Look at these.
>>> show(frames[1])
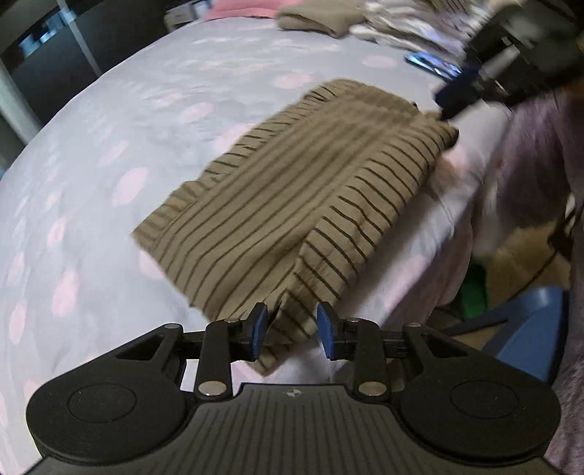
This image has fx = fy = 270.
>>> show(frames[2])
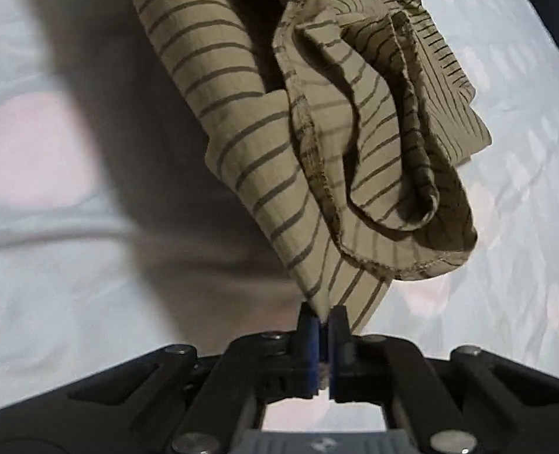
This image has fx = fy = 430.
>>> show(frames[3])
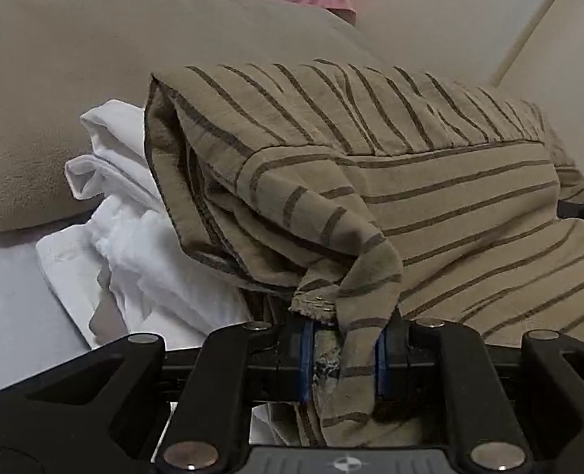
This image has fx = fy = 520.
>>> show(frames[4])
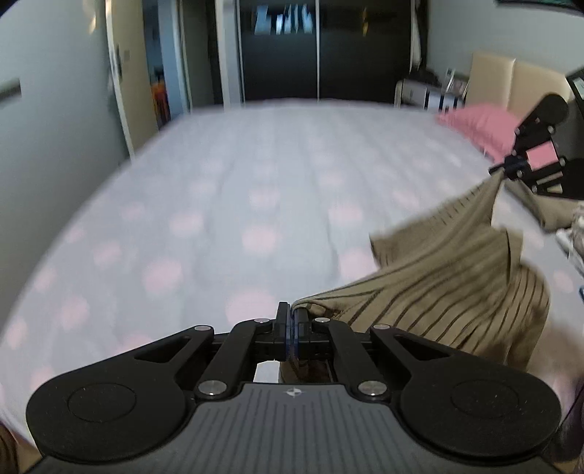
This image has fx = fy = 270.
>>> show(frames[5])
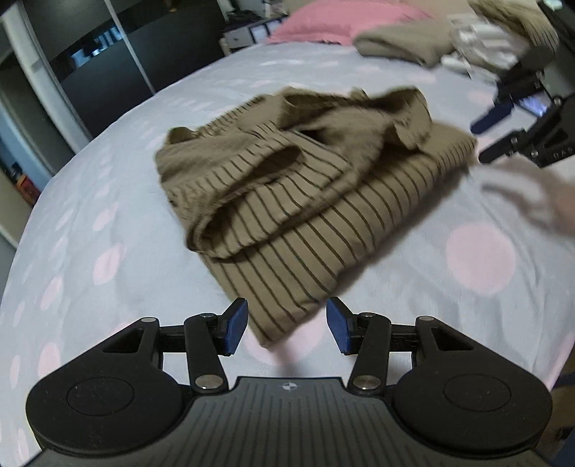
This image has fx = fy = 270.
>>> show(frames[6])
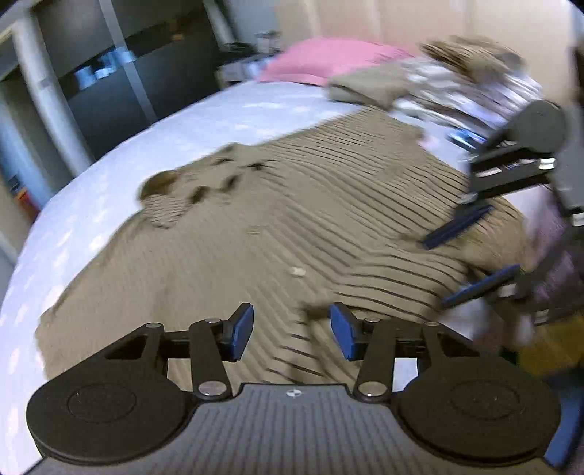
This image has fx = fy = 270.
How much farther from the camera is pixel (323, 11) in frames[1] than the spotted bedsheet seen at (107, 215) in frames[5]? 4.1 in
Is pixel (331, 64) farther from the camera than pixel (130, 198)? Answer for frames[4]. yes
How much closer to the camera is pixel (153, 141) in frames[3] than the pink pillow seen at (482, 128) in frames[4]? 29.8 in
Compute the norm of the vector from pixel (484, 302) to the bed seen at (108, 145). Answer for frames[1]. 37.4 in
